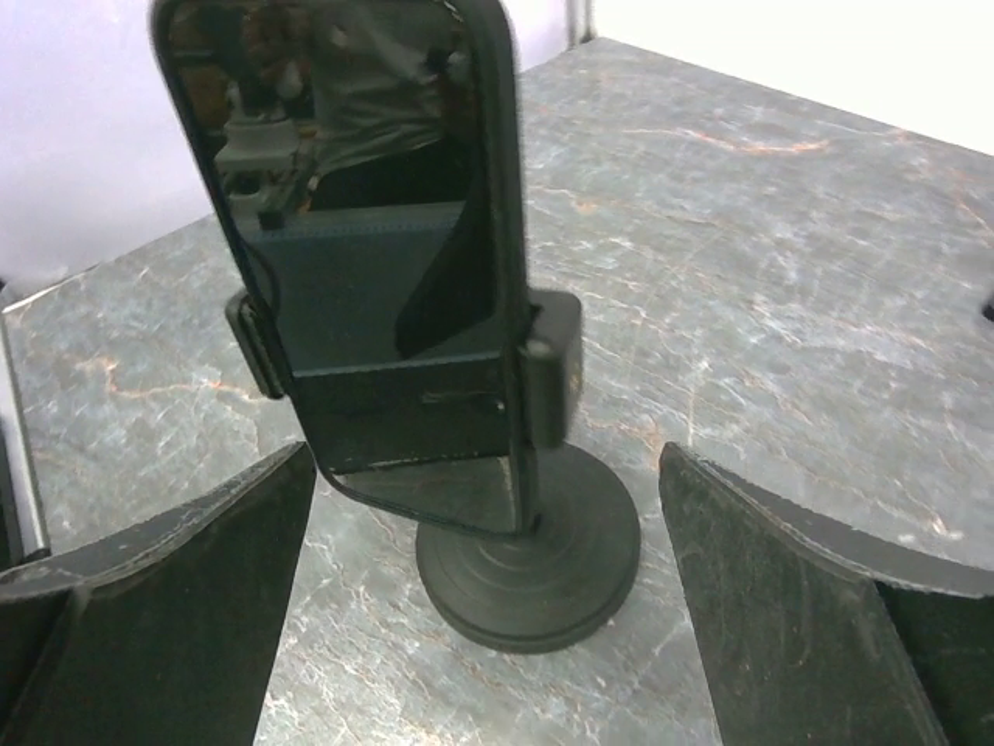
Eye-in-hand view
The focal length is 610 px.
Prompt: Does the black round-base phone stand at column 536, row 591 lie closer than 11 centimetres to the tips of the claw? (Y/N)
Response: N

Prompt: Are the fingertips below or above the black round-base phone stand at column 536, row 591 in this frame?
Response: above

